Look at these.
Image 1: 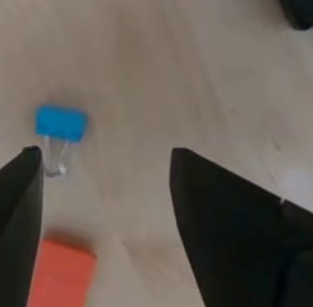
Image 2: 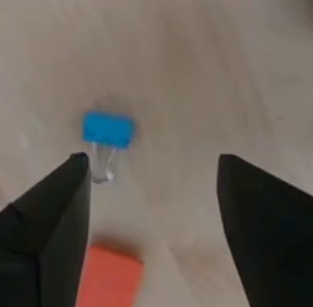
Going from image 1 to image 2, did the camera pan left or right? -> left
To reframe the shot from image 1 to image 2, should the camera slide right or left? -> left
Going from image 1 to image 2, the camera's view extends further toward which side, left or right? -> left
